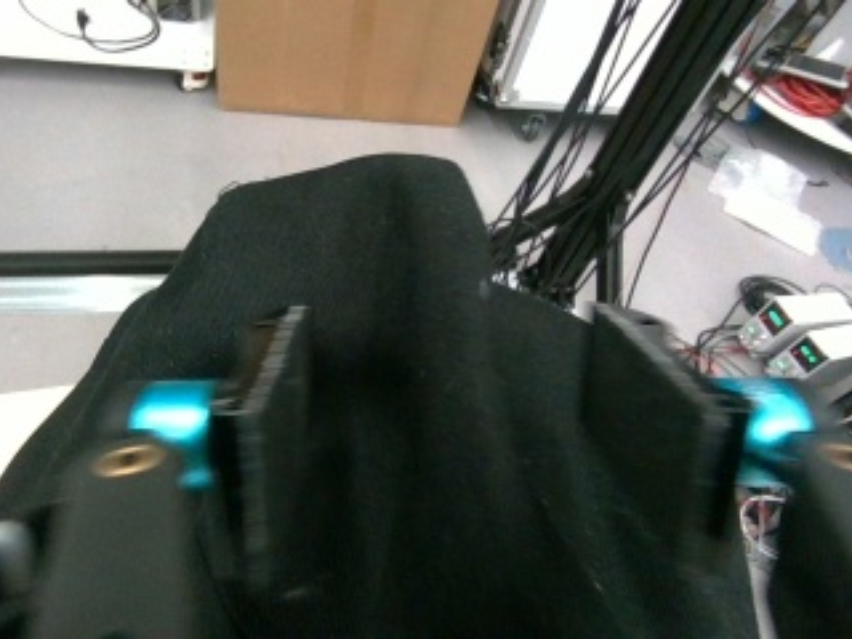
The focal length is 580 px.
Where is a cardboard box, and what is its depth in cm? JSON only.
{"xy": [339, 59], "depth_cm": 160.3}
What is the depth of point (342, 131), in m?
1.711
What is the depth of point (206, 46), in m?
1.698
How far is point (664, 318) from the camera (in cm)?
150.1
